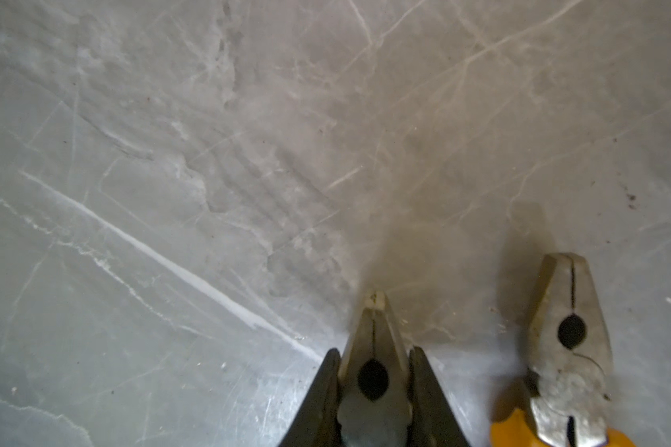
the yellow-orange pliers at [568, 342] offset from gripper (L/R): 0.06 m to the right
